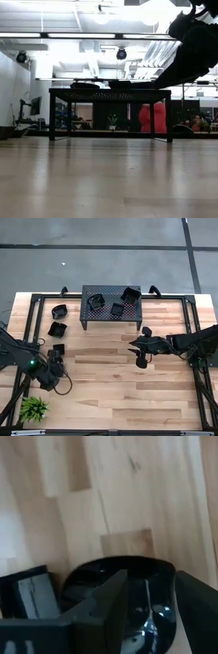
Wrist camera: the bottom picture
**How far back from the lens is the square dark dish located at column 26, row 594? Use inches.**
7.3

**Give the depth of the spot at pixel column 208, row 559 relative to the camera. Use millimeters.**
140

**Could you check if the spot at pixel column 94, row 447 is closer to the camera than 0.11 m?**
No.

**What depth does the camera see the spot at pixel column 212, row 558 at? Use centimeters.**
13.9

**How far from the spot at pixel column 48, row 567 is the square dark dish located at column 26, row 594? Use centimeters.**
3.1

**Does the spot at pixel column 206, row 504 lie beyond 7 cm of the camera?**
Yes.

